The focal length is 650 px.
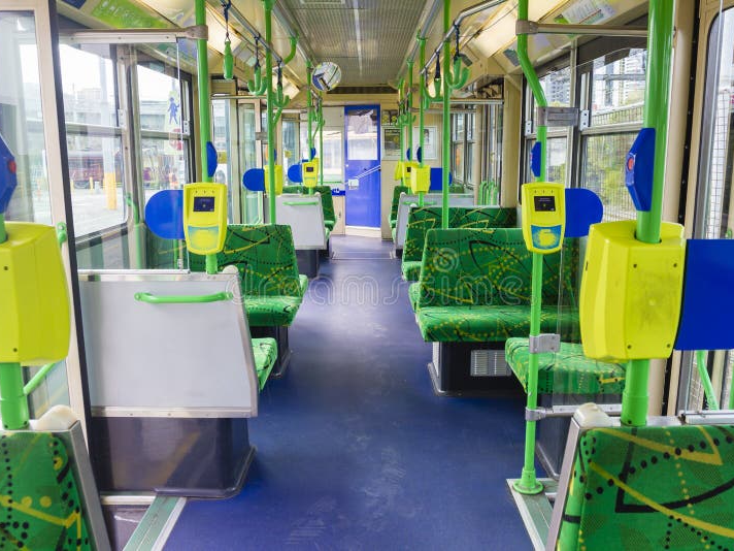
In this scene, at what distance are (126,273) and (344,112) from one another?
400 inches

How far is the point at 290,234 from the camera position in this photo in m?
4.57

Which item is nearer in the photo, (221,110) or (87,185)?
(87,185)

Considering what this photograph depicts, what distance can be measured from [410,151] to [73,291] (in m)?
6.72

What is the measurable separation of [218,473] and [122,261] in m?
1.32

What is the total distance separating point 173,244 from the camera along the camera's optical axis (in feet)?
10.7

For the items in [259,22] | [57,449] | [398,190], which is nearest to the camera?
[57,449]

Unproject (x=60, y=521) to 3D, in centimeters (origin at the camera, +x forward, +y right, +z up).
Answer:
(127, -59, -47)

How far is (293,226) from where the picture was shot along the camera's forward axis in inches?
293

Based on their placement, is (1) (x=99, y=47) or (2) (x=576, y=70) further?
(2) (x=576, y=70)

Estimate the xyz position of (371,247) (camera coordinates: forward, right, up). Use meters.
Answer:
(10.95, 0.08, 0.47)

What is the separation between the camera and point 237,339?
275 cm

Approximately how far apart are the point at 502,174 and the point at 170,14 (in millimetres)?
3364

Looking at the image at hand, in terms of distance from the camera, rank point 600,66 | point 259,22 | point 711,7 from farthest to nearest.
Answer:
point 259,22 → point 600,66 → point 711,7

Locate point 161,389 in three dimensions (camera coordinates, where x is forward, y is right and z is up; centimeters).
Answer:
(285, -89, -49)

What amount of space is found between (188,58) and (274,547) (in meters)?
4.15

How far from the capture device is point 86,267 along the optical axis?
3138 millimetres

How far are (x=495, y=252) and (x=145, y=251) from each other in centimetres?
215

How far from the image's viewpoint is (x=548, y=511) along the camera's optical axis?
2.78 meters

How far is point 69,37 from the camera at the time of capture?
2.69 metres

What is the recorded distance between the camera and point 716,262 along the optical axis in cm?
119

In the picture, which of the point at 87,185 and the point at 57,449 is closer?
the point at 57,449

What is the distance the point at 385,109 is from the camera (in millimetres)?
12230
